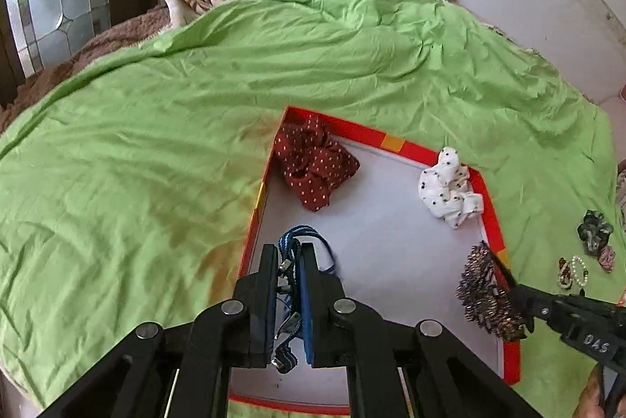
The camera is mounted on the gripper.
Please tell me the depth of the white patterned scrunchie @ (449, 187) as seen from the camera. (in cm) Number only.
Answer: 25.4
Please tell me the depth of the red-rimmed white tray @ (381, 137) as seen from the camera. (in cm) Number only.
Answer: 29.6
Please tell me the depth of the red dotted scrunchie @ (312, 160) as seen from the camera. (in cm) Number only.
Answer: 23.6
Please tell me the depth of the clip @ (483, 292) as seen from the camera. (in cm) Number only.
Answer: 16.7
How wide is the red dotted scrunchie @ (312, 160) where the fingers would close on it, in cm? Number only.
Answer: 7.0
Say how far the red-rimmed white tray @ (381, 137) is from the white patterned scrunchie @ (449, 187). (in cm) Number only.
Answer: 9.4
